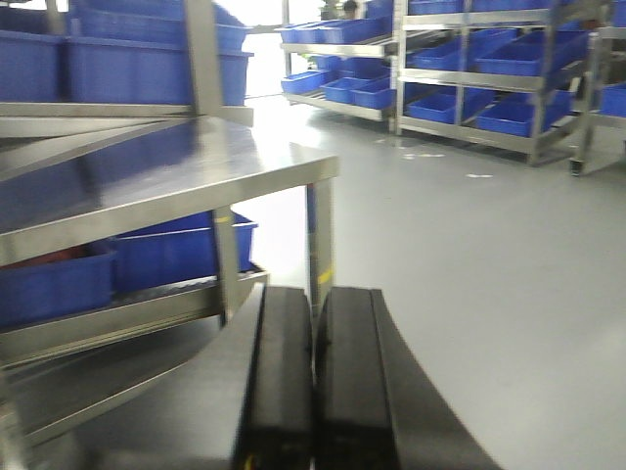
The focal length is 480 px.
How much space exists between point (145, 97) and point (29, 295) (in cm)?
52.7

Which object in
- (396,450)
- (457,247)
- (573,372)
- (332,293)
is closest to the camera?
(396,450)

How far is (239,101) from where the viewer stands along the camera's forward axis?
1.297 m

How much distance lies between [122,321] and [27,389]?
423 millimetres

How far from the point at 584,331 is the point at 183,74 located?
142.6 centimetres

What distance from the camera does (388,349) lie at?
92 mm

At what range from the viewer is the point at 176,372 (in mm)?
85

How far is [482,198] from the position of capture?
105.19 inches

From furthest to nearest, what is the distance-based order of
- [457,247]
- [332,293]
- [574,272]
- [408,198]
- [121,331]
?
[408,198], [457,247], [574,272], [121,331], [332,293]

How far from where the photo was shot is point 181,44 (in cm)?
110.4

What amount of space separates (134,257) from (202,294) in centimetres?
21.6

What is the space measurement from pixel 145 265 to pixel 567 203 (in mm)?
2195

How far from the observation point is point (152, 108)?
1175 mm

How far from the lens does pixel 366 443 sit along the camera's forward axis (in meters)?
0.073

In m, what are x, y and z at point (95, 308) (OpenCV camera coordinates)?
(-0.539, 0.250, 1.255)

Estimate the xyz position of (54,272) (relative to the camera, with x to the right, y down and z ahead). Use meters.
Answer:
(-0.595, 0.143, 1.156)

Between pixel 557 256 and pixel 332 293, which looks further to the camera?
pixel 557 256

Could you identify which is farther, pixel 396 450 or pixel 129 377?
pixel 129 377

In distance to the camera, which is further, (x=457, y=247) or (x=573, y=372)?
(x=457, y=247)

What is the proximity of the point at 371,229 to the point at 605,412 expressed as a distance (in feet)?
4.217

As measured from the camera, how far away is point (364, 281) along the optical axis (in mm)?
1905

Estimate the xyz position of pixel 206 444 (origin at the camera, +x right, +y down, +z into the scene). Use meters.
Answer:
(-0.013, 0.031, 0.064)

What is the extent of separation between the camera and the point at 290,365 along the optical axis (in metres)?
0.089
